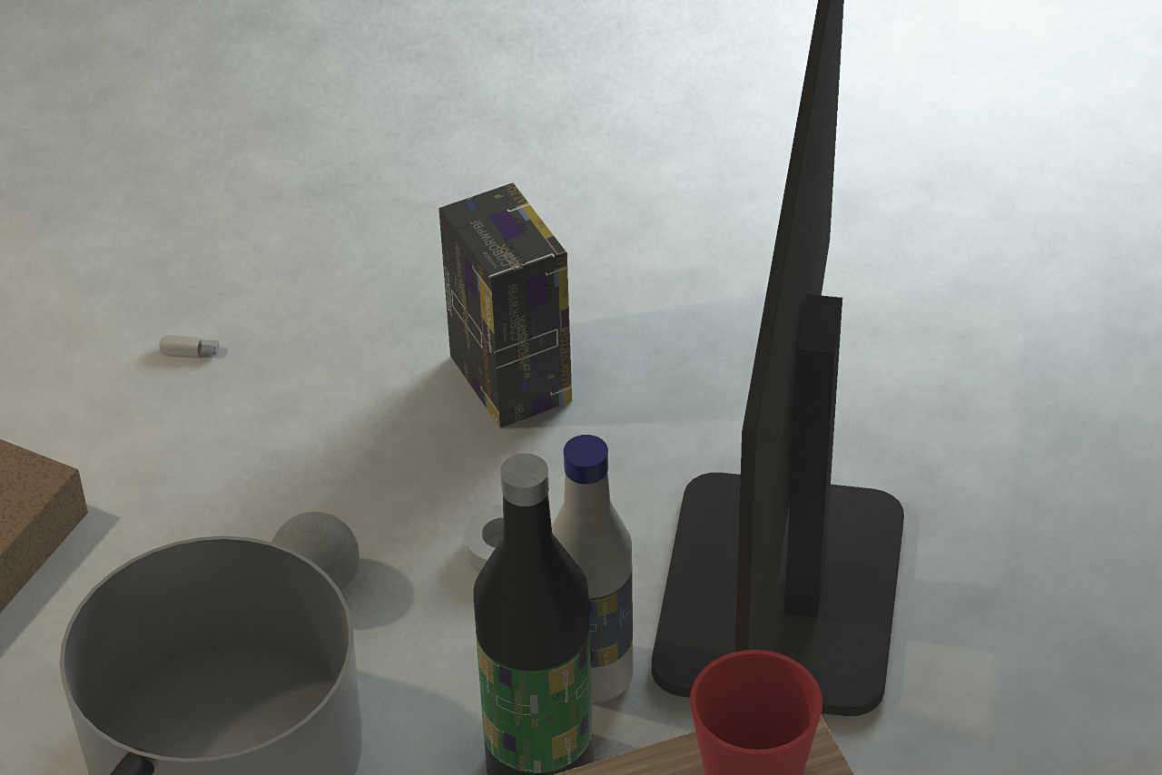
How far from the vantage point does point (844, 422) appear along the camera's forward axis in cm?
210.5

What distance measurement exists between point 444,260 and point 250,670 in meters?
0.370

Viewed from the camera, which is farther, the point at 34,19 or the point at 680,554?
the point at 34,19

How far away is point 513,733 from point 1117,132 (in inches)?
35.42

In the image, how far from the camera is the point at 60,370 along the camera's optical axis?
216.6 centimetres

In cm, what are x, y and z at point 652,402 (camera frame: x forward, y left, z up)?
(212.5, -5.7, -1.2)

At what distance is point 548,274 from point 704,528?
0.745 feet

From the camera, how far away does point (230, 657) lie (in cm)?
194.0

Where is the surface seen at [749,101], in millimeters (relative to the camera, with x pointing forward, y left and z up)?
(2398, -153, 260)

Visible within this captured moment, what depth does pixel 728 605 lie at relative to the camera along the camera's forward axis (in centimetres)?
195.8

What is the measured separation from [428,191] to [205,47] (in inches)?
11.95

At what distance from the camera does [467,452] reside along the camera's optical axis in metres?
2.090

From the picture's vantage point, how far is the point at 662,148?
2353 mm

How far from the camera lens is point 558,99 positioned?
94.73 inches

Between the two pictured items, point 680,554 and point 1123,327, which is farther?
point 1123,327

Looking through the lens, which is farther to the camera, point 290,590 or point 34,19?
point 34,19

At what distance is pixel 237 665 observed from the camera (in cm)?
193.5
